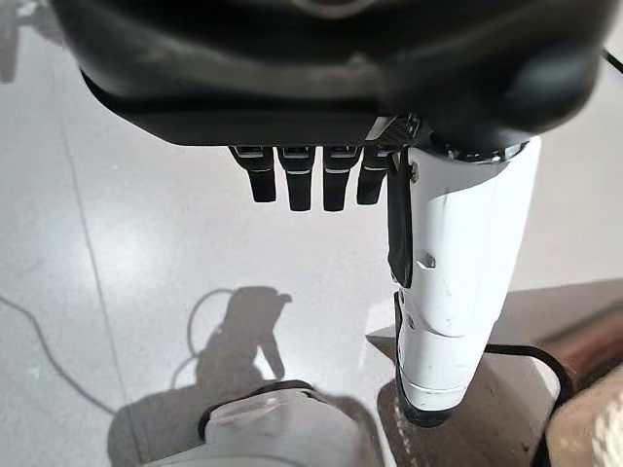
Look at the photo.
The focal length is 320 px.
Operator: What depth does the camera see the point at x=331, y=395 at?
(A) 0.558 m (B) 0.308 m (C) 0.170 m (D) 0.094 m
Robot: A
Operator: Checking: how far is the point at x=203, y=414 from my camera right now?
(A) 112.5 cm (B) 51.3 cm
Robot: B
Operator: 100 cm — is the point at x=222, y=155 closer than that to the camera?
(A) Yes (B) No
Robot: A
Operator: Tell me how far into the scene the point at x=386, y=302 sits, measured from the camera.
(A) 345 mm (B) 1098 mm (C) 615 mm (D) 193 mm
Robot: C
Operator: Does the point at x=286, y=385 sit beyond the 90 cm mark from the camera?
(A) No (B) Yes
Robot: A
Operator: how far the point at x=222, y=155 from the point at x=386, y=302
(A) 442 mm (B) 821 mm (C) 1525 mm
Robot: A
